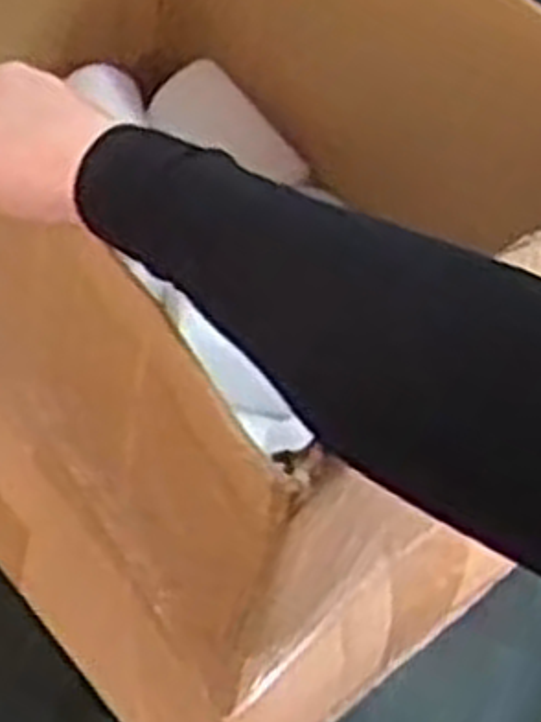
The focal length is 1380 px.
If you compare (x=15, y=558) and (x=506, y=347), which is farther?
(x=15, y=558)

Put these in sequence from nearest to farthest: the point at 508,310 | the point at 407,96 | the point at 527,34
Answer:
the point at 508,310, the point at 527,34, the point at 407,96

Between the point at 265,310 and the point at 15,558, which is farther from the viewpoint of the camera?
the point at 15,558

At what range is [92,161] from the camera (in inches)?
21.43

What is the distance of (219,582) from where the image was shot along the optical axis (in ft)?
2.020

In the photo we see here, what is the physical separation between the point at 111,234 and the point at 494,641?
399 mm

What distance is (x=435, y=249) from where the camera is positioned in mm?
515

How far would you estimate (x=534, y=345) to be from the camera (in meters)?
0.519

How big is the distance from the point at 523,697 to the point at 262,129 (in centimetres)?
38.5

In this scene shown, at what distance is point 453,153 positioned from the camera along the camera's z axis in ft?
2.629

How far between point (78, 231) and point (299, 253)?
93 millimetres

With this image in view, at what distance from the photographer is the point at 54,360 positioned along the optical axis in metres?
0.653

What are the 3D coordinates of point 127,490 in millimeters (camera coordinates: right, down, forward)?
(-66, 59, 652)

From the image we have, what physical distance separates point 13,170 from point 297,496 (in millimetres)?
172

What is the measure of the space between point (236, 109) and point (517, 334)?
441mm

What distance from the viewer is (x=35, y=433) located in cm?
72.8

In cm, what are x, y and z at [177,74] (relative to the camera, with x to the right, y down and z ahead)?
(-6.3, -19.3, 91.8)

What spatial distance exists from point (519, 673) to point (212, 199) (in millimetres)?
407

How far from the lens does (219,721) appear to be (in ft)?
2.361

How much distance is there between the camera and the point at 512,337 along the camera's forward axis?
0.520 meters

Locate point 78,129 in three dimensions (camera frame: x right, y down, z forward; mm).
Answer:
(-77, -92, 545)

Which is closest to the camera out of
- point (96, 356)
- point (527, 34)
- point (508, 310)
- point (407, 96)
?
point (508, 310)

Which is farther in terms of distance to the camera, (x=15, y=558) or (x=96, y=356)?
(x=15, y=558)
